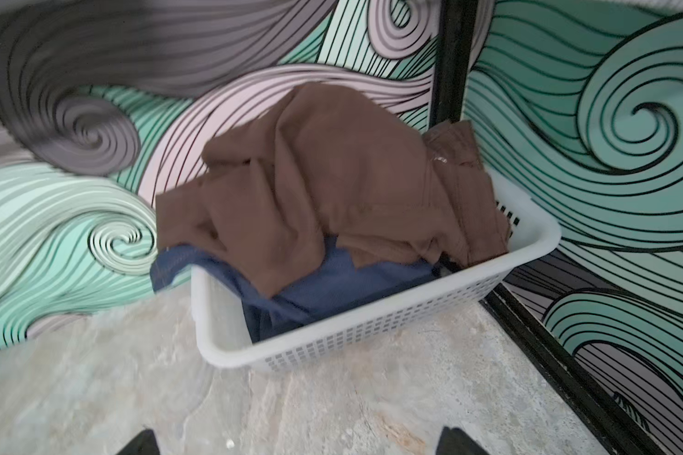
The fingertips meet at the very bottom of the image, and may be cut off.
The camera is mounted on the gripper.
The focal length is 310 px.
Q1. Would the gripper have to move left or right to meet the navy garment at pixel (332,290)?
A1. Looks like right.

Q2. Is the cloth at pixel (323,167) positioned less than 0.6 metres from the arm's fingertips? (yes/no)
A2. Yes

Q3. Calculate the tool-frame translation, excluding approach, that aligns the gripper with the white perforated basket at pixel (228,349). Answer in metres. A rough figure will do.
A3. It's 0.06 metres left and 0.10 metres down.

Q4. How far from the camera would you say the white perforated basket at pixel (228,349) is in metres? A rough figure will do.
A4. Around 0.29 metres.

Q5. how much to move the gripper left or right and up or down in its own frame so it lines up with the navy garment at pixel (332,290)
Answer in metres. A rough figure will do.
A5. You'd move 0.04 metres right and 0.08 metres down.

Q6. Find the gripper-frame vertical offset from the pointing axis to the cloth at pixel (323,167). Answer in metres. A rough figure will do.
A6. Move 0.03 metres up.

